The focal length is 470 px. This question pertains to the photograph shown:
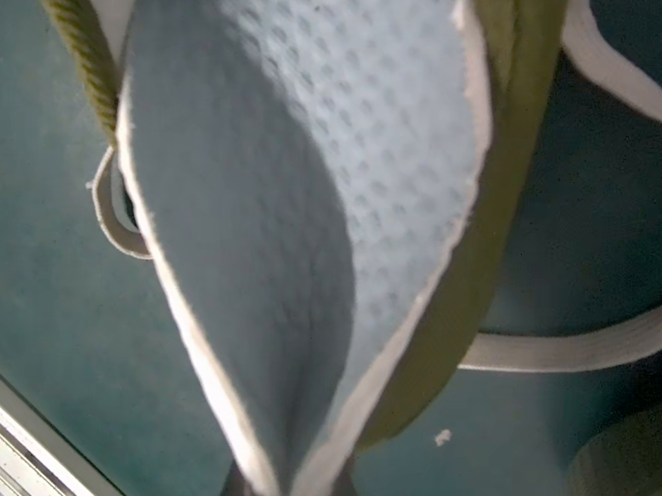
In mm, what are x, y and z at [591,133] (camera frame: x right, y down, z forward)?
(72, -31, 140)

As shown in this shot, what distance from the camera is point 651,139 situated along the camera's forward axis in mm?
139

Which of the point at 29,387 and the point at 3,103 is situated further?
the point at 29,387

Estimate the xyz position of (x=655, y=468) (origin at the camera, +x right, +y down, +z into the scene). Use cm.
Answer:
(9.2, 5.8, 15.5)

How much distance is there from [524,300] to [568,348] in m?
0.020

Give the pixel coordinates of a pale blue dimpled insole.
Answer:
(320, 82)

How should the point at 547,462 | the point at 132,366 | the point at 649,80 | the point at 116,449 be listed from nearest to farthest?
the point at 649,80 < the point at 547,462 < the point at 132,366 < the point at 116,449

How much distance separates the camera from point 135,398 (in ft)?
0.709

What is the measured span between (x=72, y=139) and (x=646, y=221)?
193mm

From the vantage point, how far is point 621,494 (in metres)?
0.161

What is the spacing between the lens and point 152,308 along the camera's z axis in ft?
0.635

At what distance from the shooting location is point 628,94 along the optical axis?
13.5cm

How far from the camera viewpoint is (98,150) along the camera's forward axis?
0.556ft

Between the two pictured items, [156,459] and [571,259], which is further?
[156,459]

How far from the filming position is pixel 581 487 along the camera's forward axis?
0.583 ft

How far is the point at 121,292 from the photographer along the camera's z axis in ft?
0.635

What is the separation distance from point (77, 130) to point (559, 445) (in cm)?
20.4

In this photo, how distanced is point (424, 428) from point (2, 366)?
20.5cm
